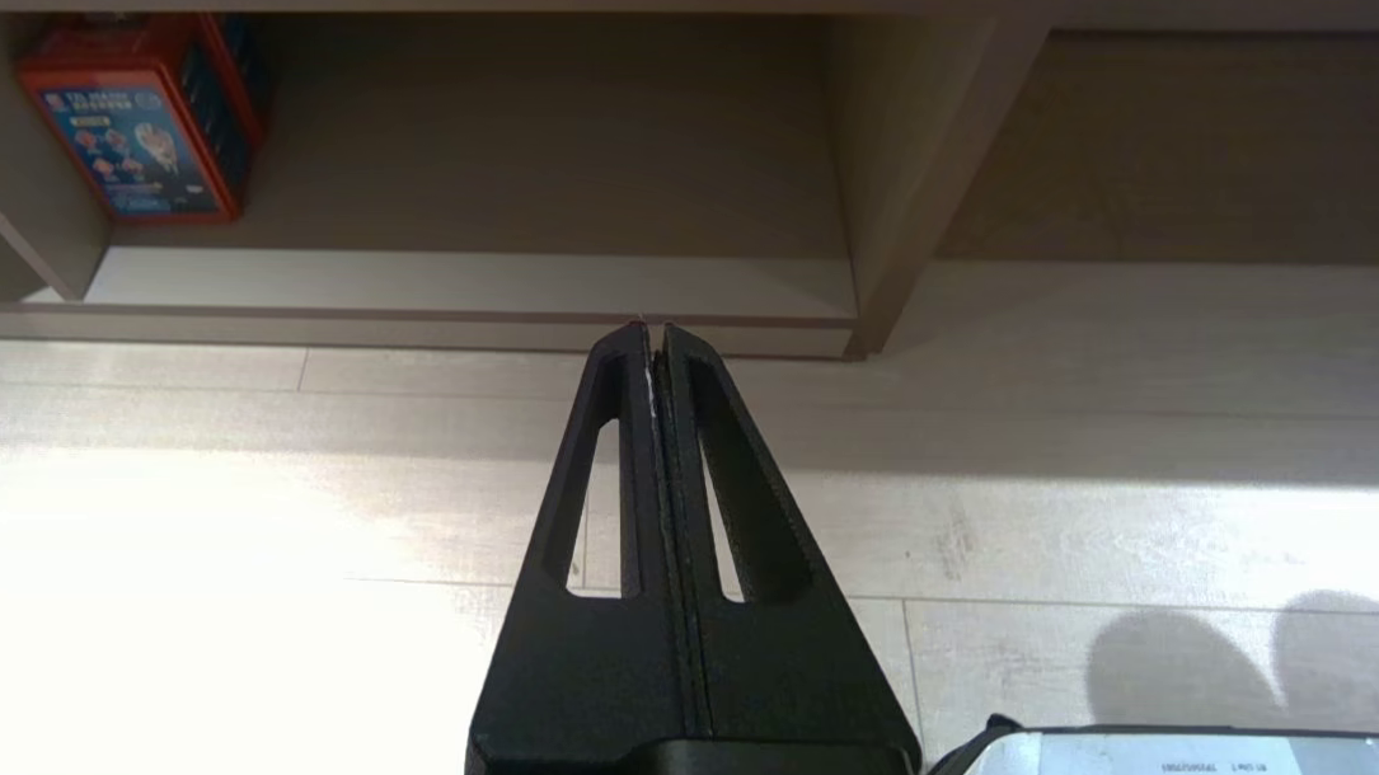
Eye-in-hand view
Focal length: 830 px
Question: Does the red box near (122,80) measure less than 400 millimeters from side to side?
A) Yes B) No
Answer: A

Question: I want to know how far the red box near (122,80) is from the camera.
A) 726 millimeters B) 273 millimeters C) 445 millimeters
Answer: A

